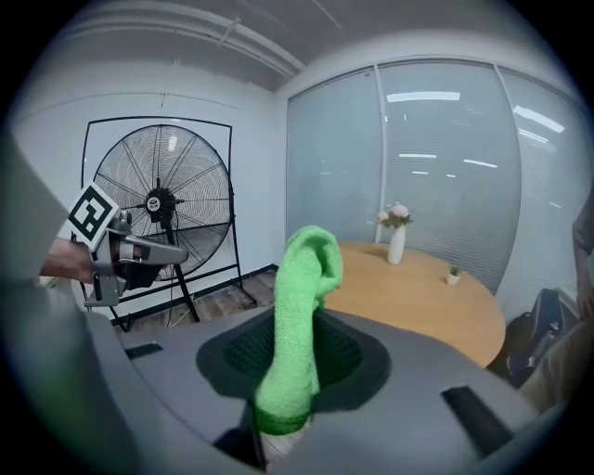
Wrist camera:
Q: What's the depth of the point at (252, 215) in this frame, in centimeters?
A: 163.1
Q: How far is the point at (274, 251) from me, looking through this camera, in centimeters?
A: 194.0
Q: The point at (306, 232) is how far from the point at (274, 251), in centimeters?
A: 187.3
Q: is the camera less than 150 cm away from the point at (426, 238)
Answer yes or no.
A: yes
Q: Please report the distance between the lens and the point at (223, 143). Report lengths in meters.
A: 1.130
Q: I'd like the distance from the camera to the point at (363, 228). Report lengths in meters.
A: 1.110
